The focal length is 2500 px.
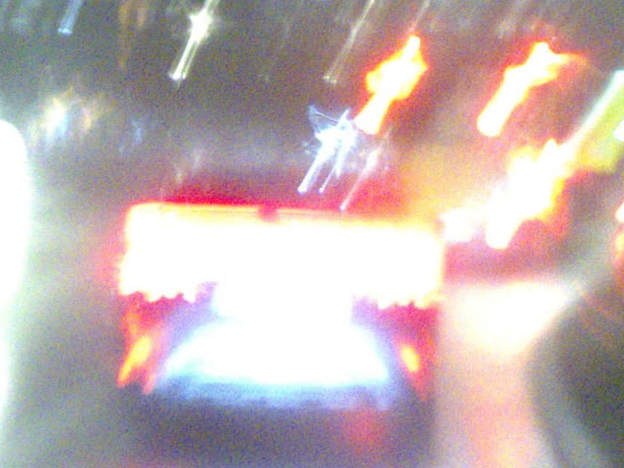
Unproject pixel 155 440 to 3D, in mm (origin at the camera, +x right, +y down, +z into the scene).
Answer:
(-784, 1028, 12508)

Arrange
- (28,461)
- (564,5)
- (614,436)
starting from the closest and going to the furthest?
1. (28,461)
2. (614,436)
3. (564,5)

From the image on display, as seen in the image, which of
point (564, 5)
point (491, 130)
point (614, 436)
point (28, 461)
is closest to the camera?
point (28, 461)

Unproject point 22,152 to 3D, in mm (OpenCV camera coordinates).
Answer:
(-7946, -2213, 68269)

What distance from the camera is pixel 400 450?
12.5 m

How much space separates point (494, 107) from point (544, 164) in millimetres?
1107

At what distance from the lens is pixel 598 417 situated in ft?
47.3

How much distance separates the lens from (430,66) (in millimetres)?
36985

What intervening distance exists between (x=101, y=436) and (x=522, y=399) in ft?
6.90

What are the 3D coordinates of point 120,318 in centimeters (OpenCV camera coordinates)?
(-96, 42, 1249)

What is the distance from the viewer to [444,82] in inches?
1449

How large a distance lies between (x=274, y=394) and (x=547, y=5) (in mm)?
9720

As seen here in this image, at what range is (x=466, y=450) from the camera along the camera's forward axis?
12513mm

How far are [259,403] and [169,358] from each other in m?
0.50

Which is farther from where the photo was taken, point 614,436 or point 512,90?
point 512,90

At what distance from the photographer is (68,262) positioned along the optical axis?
12.6 meters

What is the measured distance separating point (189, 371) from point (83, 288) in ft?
2.21

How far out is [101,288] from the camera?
12.5 meters

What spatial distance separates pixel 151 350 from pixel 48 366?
0.52 metres

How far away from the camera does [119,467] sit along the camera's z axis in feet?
40.3

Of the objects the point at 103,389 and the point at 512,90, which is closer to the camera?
the point at 103,389

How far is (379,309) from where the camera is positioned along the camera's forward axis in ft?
41.1

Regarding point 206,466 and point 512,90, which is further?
point 512,90
